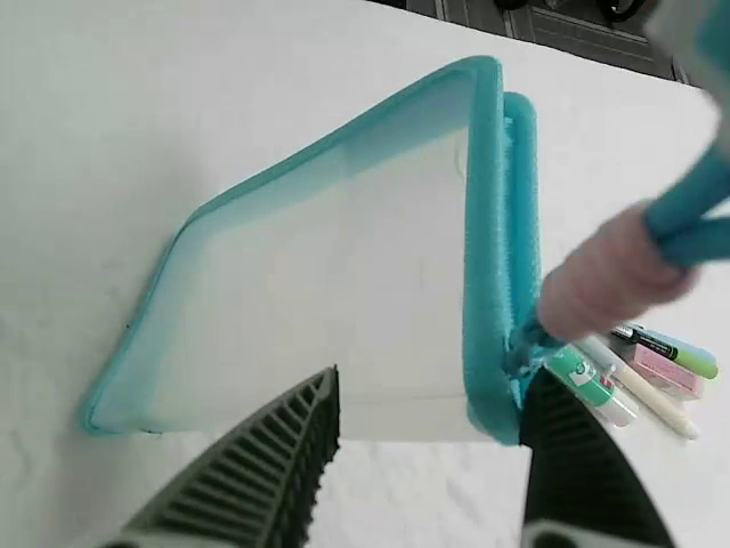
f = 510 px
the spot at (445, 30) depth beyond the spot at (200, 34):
8.5 centimetres
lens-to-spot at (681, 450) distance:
36.1 centimetres
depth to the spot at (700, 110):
53.1 centimetres
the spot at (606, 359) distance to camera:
36.2 centimetres
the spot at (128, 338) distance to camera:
27.3 centimetres
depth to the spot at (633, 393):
36.5 centimetres
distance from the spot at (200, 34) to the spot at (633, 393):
39.3 centimetres
